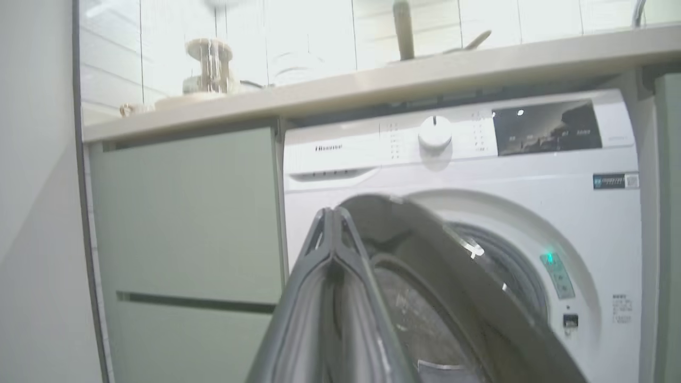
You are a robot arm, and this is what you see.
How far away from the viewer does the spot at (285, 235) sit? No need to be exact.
That's 53 centimeters.
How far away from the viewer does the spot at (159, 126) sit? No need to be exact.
That's 55 centimeters.
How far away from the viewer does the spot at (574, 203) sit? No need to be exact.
That's 40 centimeters.
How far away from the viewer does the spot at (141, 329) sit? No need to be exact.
That's 67 centimeters.
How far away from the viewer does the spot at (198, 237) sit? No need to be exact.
That's 59 centimeters.
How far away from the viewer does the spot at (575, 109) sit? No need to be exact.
That's 39 centimeters.
